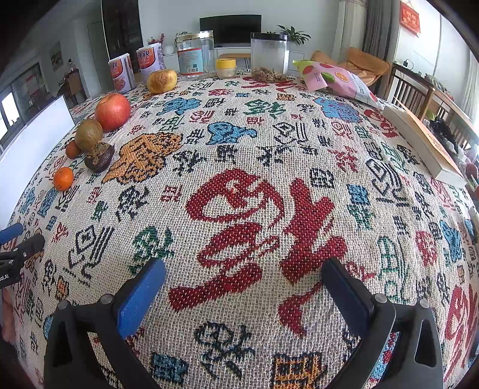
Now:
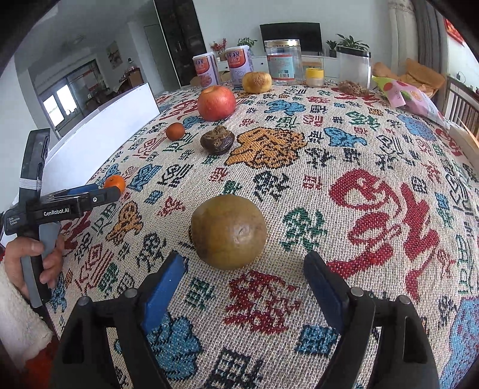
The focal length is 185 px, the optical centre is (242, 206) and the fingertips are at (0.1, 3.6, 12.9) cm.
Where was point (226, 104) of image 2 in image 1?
[118, 113]
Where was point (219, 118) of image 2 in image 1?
[113, 128]
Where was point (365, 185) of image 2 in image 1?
[236, 188]
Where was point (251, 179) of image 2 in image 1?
[117, 197]
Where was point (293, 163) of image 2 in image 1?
[158, 173]
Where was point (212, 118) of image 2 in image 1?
[108, 129]
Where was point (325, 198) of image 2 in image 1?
[179, 212]
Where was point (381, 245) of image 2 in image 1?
[244, 266]
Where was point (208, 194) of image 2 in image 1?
[83, 217]
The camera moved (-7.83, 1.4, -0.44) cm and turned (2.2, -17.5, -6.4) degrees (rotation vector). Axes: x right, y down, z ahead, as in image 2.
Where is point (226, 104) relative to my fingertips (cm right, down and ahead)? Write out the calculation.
Match in image 1: (118, 113)
Lens distortion: too large to triangulate
Estimated depth ≈ 26.9 cm
Right of the camera ≈ -2.5 cm
Down from the camera ≈ -16.6 cm
Offset = (right, down, depth) - fingertips = (-2.5, -16.6, 26.9) - (0.1, 3.6, 12.9) = (-2.6, -20.2, 14.0) cm
Would closing now pinch that exact spot? no
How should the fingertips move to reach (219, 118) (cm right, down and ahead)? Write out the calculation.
Match in image 1: (113, 128)
Lens distortion: too large to triangulate
Estimated depth ≈ 28.6 cm
Right of the camera ≈ -3.9 cm
Down from the camera ≈ -14.9 cm
Offset = (right, down, depth) - fingertips = (-3.9, -14.9, 28.6) - (0.1, 3.6, 12.9) = (-4.0, -18.5, 15.7) cm
Would closing now pinch that exact spot? no
